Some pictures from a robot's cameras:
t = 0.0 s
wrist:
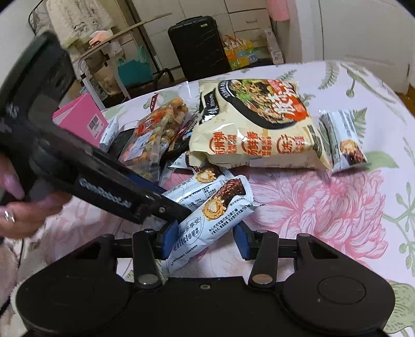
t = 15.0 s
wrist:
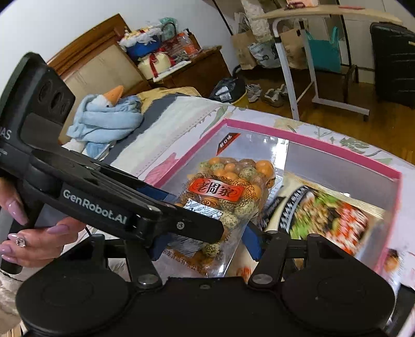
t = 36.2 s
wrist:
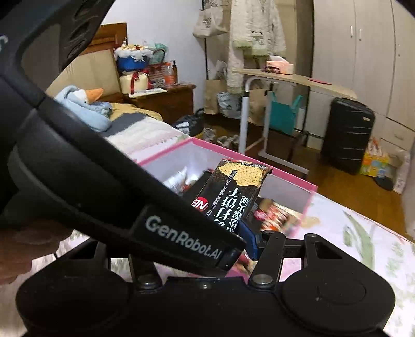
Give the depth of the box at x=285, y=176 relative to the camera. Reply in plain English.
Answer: The box at x=285, y=176 sits 32.2 centimetres from the camera.
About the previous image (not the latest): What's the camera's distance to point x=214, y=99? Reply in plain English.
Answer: The camera sees point x=214, y=99 at a depth of 100.6 centimetres.
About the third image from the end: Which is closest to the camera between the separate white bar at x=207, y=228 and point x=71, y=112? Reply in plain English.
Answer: Of the separate white bar at x=207, y=228 and point x=71, y=112, the lower depth value goes to the separate white bar at x=207, y=228.
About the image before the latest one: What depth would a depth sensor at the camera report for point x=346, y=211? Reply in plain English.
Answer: The range from the camera to point x=346, y=211 is 16.7 centimetres.
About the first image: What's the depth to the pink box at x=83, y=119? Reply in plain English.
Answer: The pink box at x=83, y=119 is at a depth of 33.2 centimetres.
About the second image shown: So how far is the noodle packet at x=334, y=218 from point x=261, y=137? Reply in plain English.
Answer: The segment joining the noodle packet at x=334, y=218 and point x=261, y=137 has a length of 16.5 centimetres.
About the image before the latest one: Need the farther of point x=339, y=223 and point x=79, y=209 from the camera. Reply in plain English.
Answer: In terms of distance to the camera, between point x=339, y=223 and point x=79, y=209 the larger belongs to point x=339, y=223.
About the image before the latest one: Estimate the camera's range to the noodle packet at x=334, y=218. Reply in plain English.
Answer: The noodle packet at x=334, y=218 has a depth from the camera of 17.0 centimetres.
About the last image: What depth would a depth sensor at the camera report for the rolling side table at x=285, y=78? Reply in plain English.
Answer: The rolling side table at x=285, y=78 is at a depth of 70.6 centimetres.
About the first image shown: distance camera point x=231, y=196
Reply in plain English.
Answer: Measured from the camera, point x=231, y=196 is 13.6 centimetres away.
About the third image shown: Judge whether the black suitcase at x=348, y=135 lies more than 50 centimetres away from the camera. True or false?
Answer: True
